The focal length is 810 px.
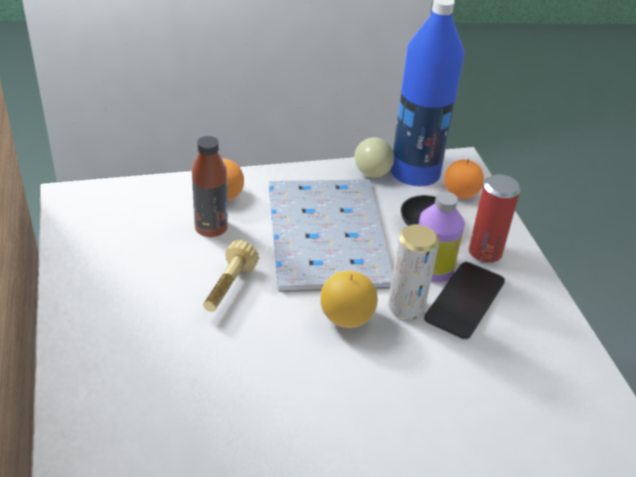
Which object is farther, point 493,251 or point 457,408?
point 493,251

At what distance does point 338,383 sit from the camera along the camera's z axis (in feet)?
3.389

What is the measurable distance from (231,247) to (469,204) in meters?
0.420

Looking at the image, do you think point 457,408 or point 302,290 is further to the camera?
point 302,290

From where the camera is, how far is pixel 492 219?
116.4cm

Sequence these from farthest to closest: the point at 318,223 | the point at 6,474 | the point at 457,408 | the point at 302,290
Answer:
the point at 318,223, the point at 302,290, the point at 457,408, the point at 6,474

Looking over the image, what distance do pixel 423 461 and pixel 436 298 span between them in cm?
26.9

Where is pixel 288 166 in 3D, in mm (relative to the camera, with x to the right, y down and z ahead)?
(-50, -123, 1383)

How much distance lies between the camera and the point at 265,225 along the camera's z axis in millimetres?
1262

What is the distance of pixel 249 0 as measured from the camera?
152.4 centimetres

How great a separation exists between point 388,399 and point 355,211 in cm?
36.2

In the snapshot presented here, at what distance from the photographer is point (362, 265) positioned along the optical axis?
118.5cm

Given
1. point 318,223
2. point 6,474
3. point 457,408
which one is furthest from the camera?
point 318,223

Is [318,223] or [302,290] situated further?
[318,223]

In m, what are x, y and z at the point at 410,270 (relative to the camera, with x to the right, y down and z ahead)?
(0.122, 0.042, 1.061)

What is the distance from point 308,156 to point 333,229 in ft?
1.883

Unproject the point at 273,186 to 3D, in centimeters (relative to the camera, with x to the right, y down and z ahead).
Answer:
(-7.2, -8.5, 131.8)

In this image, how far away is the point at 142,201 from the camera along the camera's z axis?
4.229 feet

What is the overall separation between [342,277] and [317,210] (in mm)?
224

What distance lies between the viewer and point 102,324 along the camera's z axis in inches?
42.79

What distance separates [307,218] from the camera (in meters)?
1.261

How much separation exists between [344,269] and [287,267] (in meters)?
0.082

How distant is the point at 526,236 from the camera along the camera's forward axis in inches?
50.33
